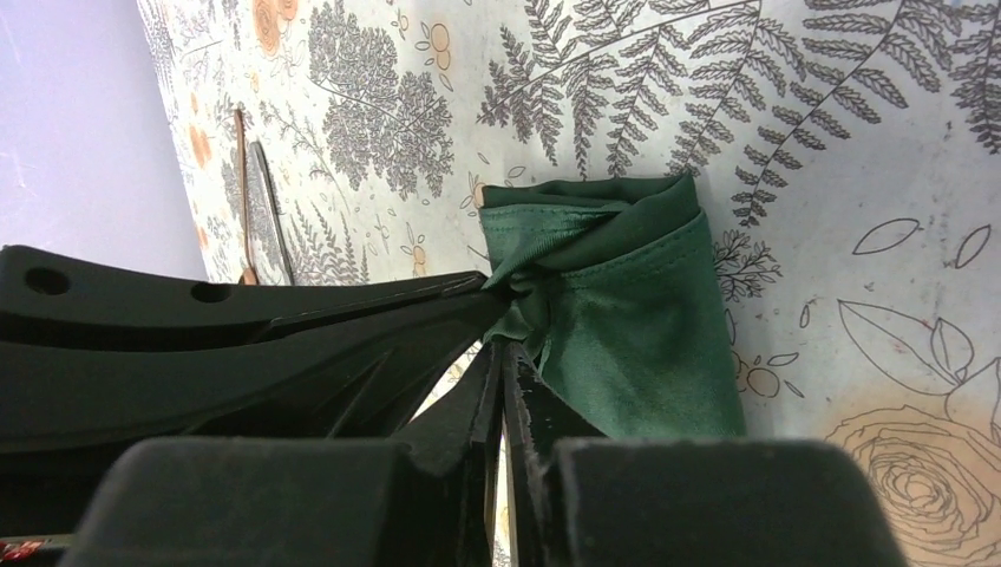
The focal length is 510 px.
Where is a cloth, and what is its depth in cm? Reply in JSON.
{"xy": [599, 245], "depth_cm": 13.5}
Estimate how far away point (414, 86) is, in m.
0.208
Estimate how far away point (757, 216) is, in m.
0.121
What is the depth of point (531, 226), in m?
0.146
